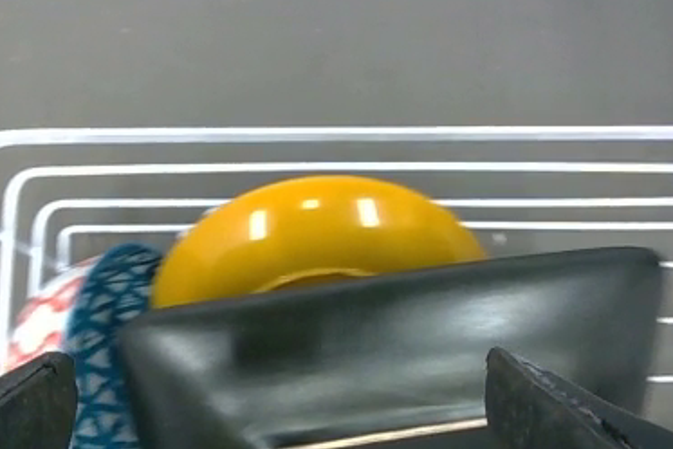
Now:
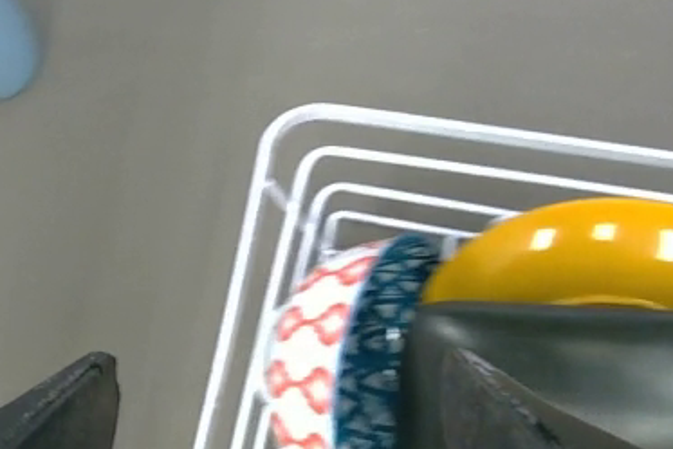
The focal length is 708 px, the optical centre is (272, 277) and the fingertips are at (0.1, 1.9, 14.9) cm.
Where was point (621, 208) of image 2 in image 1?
[315, 186]
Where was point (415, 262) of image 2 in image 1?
[141, 268]
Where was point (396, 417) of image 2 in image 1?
[137, 428]
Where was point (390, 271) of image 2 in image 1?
[121, 281]
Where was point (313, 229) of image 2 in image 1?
[39, 251]
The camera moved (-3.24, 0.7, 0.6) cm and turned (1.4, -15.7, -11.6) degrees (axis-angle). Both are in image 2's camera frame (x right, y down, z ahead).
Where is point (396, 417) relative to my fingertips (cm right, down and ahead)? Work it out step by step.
In image 1: (137, 428)
Lens distortion: small
With the camera's turn undone = (137, 428) rotated by (-1.4, 15.7, 11.6) degrees = (302, 433)
Parallax in x = 302 - 396 = -94 px
Pixels from centre = 302 - 272 = 30 px
Depth = (focal length × move right - pixels from centre × move ahead) / parallax = (708 × (-3.24) - 30 × 0.6) / (-94) = (-2293.92 - 18) / (-94) = -2311.92 / (-94) = 24.6 cm
Right of the camera = (x - centre x) × depth / focal length = (396 - 272) × 24.6 / 708 = 4.3 cm
Down from the camera = (y - centre y) × depth / focal length = (417 - 277) × 24.6 / 708 = 4.9 cm
From the fingertips = (right, down, depth) - fingertips = (4.3, 4.9, 24.6) - (0.1, 1.9, 14.9) = (4.2, 3.0, 9.7) cm
Is that point where the fingertips would close? no
